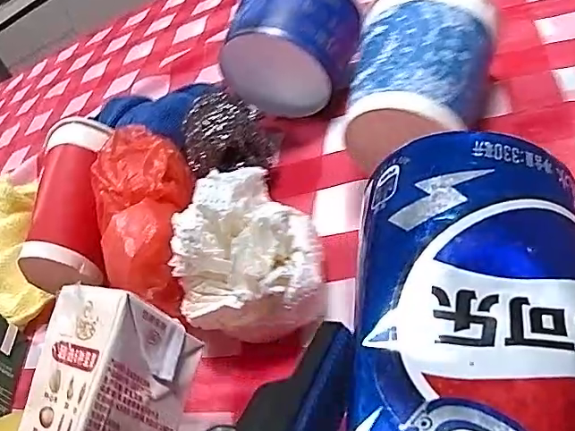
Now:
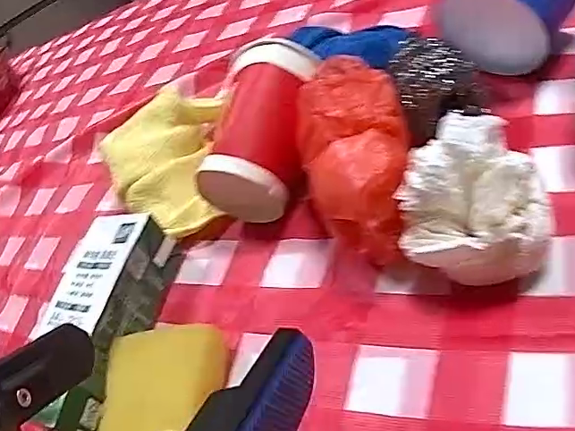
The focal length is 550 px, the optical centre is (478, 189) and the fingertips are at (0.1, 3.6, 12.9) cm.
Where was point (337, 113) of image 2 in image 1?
[117, 186]
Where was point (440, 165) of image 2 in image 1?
[195, 228]
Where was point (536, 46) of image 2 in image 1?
[317, 83]
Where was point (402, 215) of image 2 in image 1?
[178, 281]
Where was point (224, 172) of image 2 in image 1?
[38, 257]
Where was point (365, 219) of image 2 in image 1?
[143, 290]
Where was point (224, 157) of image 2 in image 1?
[36, 243]
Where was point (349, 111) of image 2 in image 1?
[126, 183]
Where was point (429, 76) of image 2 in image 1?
[207, 134]
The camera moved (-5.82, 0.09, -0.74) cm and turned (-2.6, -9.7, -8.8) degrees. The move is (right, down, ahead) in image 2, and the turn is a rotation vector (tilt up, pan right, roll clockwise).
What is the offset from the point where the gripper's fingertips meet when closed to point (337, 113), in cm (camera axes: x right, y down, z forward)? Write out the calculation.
In image 1: (117, 186)
Lens distortion: too large to triangulate
Depth by eye ≈ 23.6 cm
Right of the camera ≈ -6.3 cm
Down from the camera ≈ -3.4 cm
Offset = (right, down, depth) - fingertips = (-6.3, -3.4, 23.6) - (0.1, 3.6, 12.9) = (-6.4, -7.0, 10.7) cm
Would the fingertips close on that exact spot? no
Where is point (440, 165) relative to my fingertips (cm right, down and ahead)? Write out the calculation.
In image 1: (195, 228)
Lens distortion: too large to triangulate
Depth by eye ≈ 20.3 cm
Right of the camera = (x - centre x) × depth / focal length = (440 - 478) × 20.3 / 550 = -1.4 cm
Down from the camera = (y - centre y) × depth / focal length = (165 - 189) × 20.3 / 550 = -0.9 cm
Offset = (right, down, depth) - fingertips = (-1.4, -0.9, 20.3) - (0.1, 3.6, 12.9) = (-1.5, -4.5, 7.4) cm
Would the fingertips close on that exact spot? no
